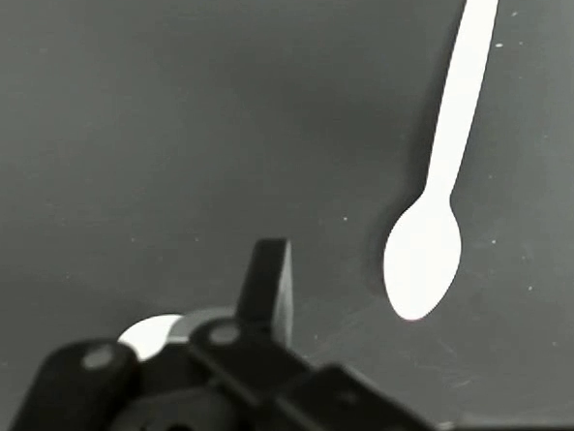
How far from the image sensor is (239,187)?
30.7 cm

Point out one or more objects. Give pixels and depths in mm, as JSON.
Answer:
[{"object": "white spoon", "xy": [452, 140], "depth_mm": 287}]

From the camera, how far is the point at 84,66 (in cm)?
29.0

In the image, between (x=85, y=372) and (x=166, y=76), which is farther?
(x=166, y=76)

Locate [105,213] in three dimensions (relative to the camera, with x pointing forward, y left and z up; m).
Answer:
(0.317, 0.078, 0.001)

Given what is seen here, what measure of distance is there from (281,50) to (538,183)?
12.2 centimetres

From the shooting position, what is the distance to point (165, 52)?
28.5 cm

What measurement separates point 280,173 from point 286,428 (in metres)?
0.215

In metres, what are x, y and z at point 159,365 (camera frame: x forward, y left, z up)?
(0.118, 0.020, -0.024)

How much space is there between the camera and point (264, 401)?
0.096m

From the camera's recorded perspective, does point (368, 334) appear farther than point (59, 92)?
Yes

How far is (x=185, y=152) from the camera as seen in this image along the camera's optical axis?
30.2 centimetres

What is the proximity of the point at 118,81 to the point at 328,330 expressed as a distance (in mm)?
144

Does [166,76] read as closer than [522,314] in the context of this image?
Yes

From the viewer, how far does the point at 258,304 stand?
129 mm

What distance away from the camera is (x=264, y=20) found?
277 millimetres

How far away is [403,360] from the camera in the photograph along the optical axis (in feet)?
1.104

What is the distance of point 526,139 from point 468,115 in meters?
0.027
